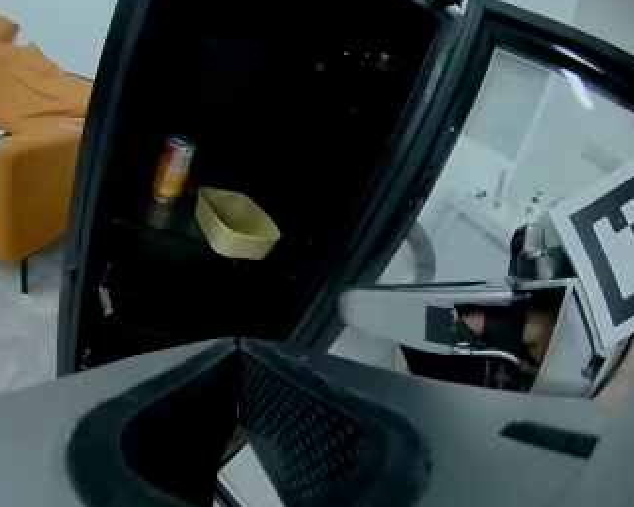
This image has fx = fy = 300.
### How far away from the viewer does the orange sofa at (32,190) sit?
55.7 centimeters

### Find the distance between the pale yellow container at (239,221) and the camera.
54.3 centimeters

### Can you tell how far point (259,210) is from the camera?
52.9 centimeters

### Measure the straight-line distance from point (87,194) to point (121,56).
16.3 centimeters

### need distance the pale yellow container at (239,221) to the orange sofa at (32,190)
62.2 centimeters

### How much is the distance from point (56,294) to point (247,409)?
107.7 centimeters

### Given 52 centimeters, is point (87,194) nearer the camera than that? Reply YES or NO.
YES

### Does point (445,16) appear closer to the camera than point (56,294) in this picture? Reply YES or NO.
YES

